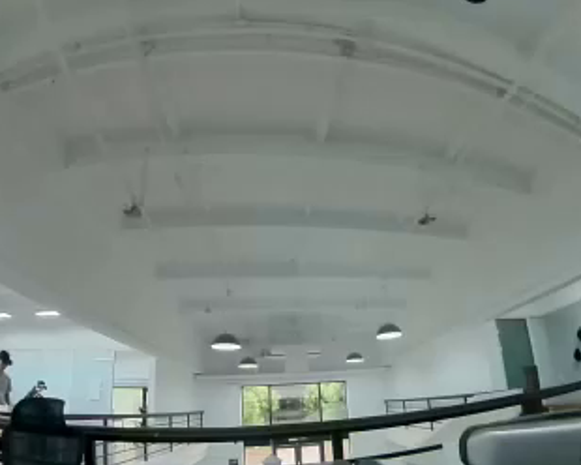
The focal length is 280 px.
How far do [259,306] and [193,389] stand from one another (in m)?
2.692

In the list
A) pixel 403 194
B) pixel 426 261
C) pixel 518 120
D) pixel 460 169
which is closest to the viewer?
pixel 518 120

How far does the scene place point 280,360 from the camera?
635.8 centimetres

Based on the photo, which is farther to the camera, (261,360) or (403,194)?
(261,360)

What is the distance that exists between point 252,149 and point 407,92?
153.4cm

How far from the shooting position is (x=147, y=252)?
15.549 ft

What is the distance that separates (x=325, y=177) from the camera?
3.473 metres

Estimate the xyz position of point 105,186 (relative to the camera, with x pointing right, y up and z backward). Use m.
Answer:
(-2.231, 0.653, -3.376)

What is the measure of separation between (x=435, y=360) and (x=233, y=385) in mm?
4774

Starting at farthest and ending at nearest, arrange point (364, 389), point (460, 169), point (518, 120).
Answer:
1. point (364, 389)
2. point (460, 169)
3. point (518, 120)

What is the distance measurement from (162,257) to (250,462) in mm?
6149

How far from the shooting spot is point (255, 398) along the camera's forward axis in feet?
19.179

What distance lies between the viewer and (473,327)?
4306 mm

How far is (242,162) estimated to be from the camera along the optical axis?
3301mm

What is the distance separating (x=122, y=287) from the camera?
4059mm

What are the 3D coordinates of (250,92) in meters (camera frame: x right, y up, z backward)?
(-0.371, 1.230, -2.549)

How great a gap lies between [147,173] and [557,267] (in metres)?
5.239

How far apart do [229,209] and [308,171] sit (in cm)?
129.6

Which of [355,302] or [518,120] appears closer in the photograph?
[518,120]

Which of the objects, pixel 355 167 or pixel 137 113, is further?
pixel 355 167

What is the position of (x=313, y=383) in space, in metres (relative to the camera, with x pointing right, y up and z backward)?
(0.461, -3.505, -5.949)

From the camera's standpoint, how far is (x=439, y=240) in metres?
4.437

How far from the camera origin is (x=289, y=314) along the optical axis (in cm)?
693.6
